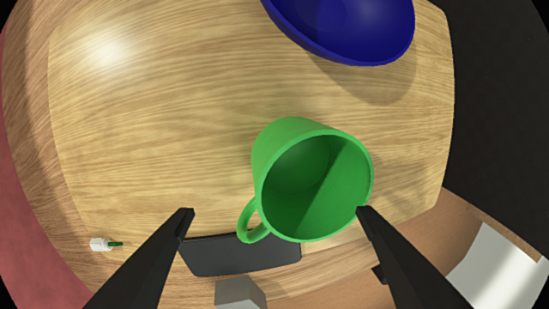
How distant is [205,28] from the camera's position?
135 mm

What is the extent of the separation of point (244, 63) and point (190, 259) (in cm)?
23.5

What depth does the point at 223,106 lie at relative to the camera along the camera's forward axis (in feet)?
0.53

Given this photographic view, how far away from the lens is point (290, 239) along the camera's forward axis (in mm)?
121

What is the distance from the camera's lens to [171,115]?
15.4cm

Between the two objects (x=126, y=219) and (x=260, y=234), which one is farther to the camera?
(x=126, y=219)

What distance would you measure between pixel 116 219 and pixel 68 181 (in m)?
0.10

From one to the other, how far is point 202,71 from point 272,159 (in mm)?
110

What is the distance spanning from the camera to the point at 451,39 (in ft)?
0.82

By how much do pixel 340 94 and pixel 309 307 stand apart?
197.9 cm

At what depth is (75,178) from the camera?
147mm

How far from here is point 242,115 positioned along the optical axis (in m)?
0.17

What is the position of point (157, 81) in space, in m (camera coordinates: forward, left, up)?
(0.142, 0.110, 0.068)

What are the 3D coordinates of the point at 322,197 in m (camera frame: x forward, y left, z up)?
(0.168, -0.046, -0.041)

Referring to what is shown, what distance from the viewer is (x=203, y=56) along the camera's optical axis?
5.64 inches

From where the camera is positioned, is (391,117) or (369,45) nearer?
(369,45)

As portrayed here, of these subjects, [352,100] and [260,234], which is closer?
[260,234]
